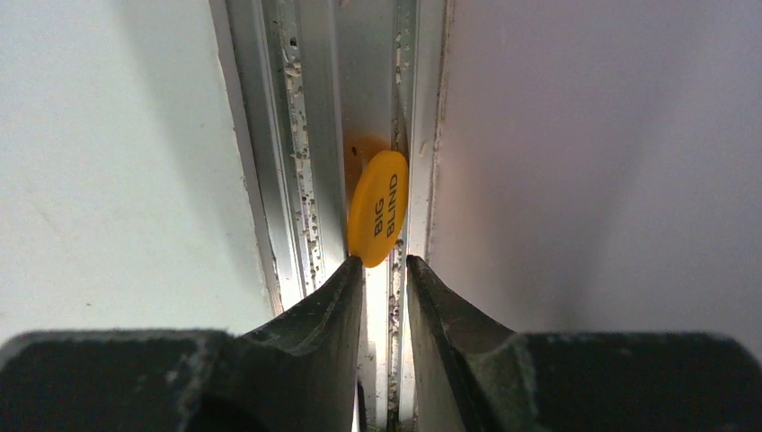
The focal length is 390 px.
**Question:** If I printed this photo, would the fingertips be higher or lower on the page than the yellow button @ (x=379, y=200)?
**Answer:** The fingertips are lower in the photo.

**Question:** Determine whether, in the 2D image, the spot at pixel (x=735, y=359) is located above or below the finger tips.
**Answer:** In the 2D image, the spot at pixel (x=735, y=359) is below the finger tips.

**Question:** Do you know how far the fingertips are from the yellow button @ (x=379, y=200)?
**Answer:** Something like 2.4 centimeters.

